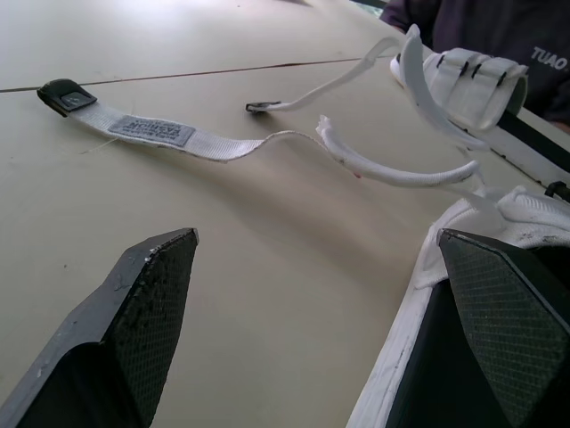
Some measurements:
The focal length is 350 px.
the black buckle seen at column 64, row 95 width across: 0.8 in.
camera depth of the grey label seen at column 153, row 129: 7.3 in.
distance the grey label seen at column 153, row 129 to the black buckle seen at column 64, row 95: 1.9 in.
